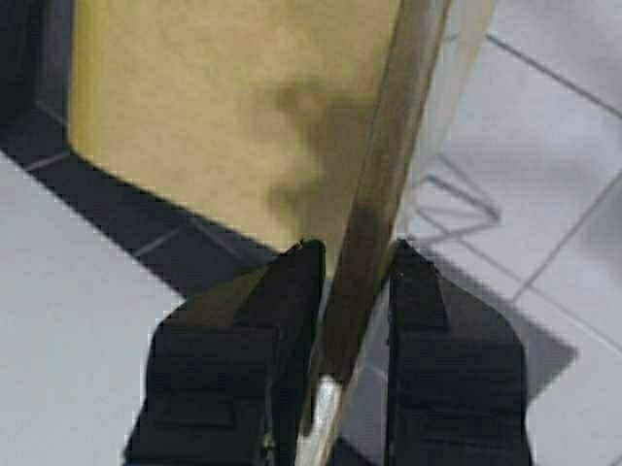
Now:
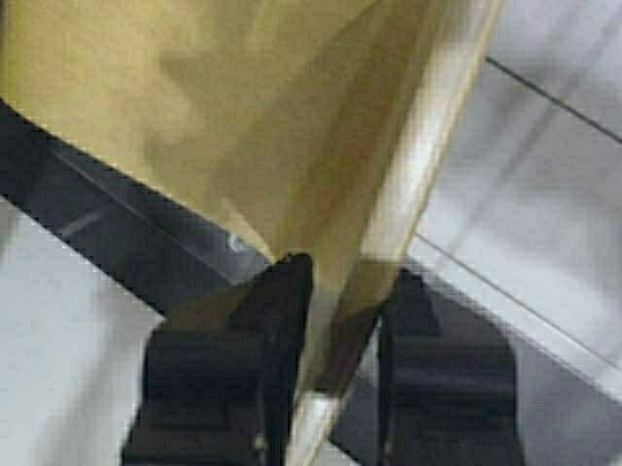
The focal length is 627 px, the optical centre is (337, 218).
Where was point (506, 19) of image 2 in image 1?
out of view
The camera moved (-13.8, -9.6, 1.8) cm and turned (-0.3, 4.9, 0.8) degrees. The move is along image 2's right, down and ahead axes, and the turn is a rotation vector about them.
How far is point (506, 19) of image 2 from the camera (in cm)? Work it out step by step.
In image 1: out of view, so can't triangulate
Depth ≈ 82.8 cm
